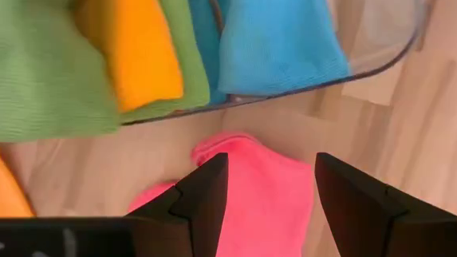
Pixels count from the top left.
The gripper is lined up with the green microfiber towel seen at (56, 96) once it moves 10.5 cm left and 2.2 cm up.
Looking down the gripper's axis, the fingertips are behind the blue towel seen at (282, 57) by 8.9 cm.
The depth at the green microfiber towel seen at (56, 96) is 12.4 cm.
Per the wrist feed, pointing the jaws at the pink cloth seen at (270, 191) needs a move down.
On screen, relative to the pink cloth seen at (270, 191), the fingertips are higher.
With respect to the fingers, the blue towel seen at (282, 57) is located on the right.
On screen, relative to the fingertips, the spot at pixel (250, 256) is lower.
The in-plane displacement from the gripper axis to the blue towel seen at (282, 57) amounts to 1.1 cm right and 3.2 cm up.
